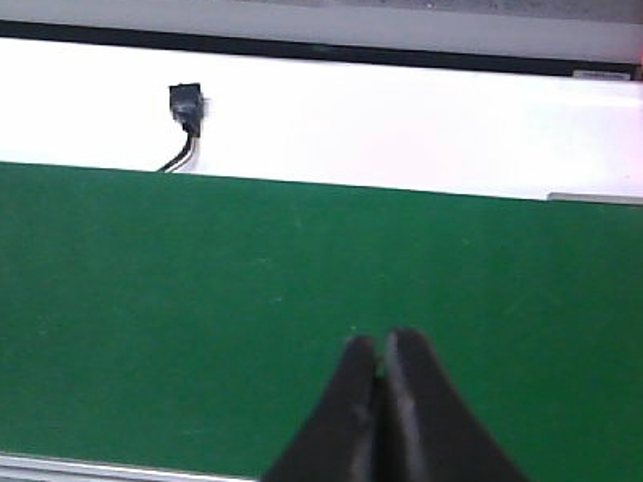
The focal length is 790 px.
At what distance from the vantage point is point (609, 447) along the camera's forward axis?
0.993 ft

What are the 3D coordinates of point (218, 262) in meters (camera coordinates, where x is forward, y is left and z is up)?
(0.370, 0.047, -0.010)

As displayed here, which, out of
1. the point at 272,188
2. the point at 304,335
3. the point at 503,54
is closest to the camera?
the point at 304,335

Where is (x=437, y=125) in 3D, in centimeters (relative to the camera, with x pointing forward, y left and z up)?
(51.3, -7.6, 7.5)

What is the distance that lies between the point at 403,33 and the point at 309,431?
485 millimetres

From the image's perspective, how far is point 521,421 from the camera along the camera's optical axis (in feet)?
1.025

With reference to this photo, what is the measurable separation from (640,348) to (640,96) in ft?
0.823

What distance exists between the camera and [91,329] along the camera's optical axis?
0.354m

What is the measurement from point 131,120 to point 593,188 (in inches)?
11.86

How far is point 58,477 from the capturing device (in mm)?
327

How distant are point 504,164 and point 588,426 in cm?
21.5

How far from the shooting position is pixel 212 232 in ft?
1.248

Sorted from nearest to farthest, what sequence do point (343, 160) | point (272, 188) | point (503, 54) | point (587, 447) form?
1. point (587, 447)
2. point (272, 188)
3. point (343, 160)
4. point (503, 54)

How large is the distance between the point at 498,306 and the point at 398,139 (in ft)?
0.623

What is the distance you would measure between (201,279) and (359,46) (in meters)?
0.264

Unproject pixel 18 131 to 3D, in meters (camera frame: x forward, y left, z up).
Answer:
(0.537, 0.198, 0.072)

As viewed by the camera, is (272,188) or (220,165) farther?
(220,165)

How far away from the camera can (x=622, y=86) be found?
523 mm

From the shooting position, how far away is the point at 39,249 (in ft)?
1.254

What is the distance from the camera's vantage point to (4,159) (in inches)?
20.55

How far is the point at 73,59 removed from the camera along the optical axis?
0.580 meters
